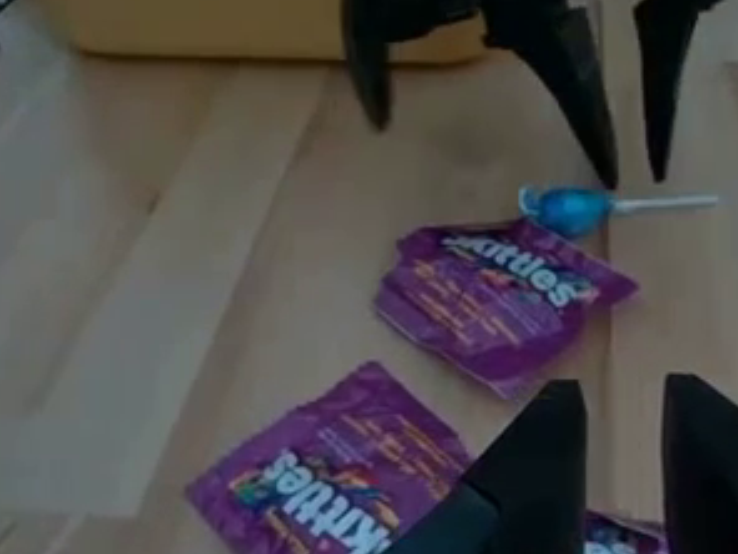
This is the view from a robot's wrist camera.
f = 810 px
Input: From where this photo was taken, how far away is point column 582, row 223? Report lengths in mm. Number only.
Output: 309
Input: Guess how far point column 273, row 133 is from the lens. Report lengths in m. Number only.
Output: 0.383
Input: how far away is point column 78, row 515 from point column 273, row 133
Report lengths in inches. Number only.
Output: 7.5
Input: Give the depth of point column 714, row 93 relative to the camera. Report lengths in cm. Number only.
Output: 37.7
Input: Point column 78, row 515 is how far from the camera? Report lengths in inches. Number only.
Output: 9.9
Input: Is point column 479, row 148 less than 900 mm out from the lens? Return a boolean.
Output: True
